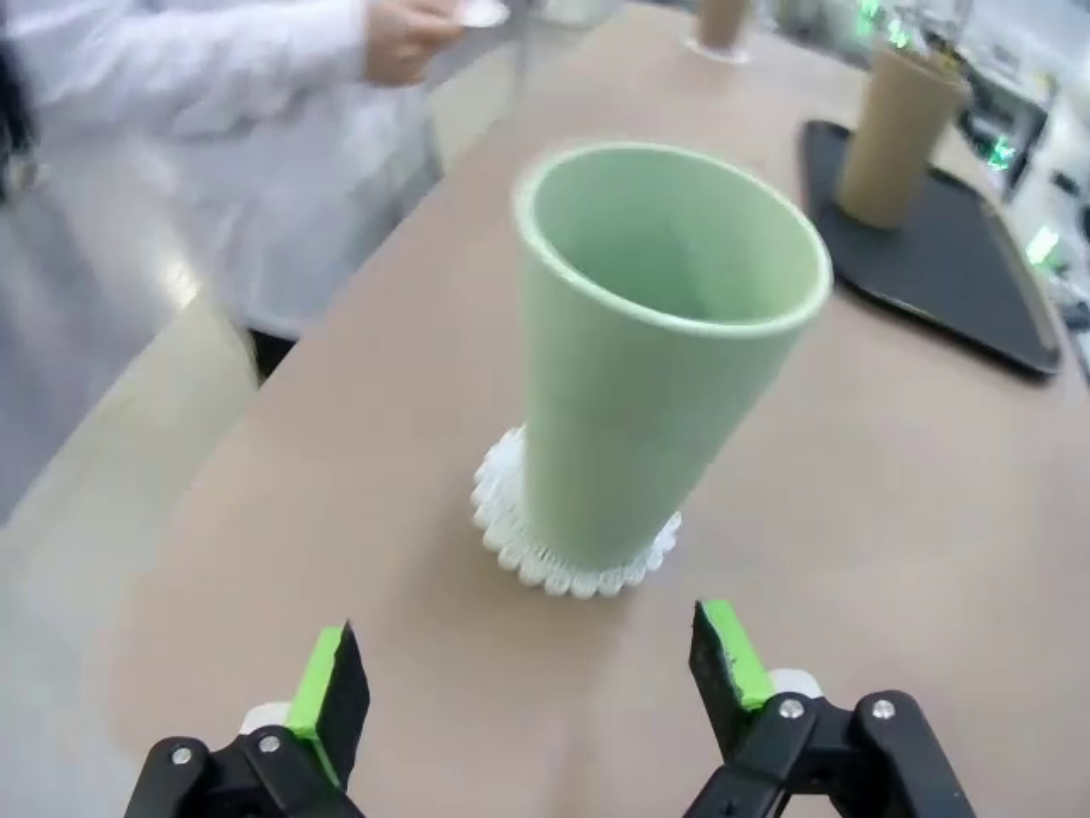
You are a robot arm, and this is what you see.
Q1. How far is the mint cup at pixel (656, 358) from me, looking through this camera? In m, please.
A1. 0.135

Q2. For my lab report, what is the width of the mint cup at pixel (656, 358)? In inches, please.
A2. 2.7

